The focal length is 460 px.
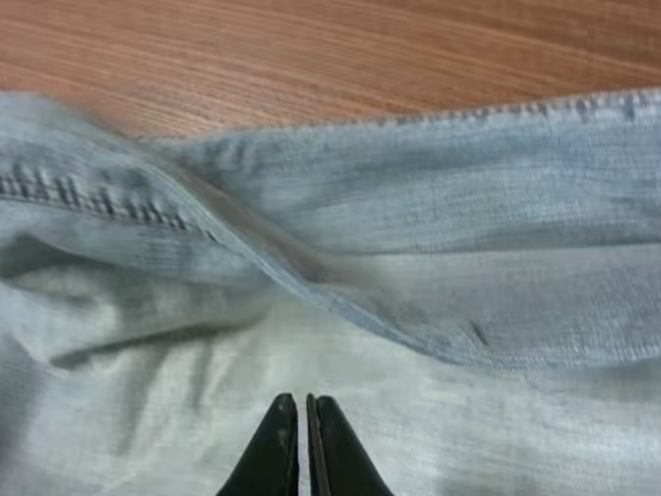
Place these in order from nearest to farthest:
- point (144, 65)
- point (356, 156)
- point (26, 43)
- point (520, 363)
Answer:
point (520, 363) < point (356, 156) < point (144, 65) < point (26, 43)

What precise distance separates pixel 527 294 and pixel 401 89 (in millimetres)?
95

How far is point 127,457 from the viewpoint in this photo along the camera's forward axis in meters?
0.175

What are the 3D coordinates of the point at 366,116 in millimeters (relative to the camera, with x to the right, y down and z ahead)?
(15, -55, 192)

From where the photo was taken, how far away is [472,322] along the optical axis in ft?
0.523

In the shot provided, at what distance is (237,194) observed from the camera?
0.615ft

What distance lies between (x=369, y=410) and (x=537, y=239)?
0.280ft

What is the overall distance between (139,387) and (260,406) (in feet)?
0.165

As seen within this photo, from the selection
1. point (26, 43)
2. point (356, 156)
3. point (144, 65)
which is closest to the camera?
point (356, 156)

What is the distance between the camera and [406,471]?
15.8 centimetres

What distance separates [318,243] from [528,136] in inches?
3.38

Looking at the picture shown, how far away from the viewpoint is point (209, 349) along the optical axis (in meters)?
0.179

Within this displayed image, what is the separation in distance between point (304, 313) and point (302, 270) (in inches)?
0.70

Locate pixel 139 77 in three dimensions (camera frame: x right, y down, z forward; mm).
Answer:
(-99, -88, 231)

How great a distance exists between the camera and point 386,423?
162 millimetres

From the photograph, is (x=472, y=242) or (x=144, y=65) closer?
(x=472, y=242)

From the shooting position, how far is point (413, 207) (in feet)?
0.576

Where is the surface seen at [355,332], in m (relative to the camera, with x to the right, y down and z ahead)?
(0.009, 0.032, 0.171)

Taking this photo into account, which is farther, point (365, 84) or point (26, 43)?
point (26, 43)

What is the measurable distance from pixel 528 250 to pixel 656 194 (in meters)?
0.043

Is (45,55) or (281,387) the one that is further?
(45,55)

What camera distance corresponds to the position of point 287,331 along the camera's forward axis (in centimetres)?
17.6

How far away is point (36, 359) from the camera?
188 millimetres
